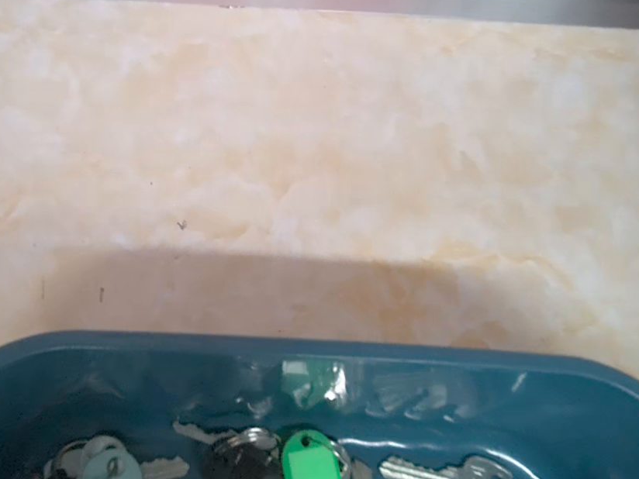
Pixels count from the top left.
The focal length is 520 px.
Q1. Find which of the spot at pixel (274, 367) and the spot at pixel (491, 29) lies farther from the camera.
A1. spot at pixel (491, 29)

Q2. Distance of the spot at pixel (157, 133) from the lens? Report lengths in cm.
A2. 25.8

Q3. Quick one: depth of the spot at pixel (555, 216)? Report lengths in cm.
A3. 28.8

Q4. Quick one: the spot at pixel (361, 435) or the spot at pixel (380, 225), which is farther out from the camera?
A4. spot at pixel (380, 225)

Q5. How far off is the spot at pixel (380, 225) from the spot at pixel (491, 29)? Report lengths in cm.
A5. 14.9

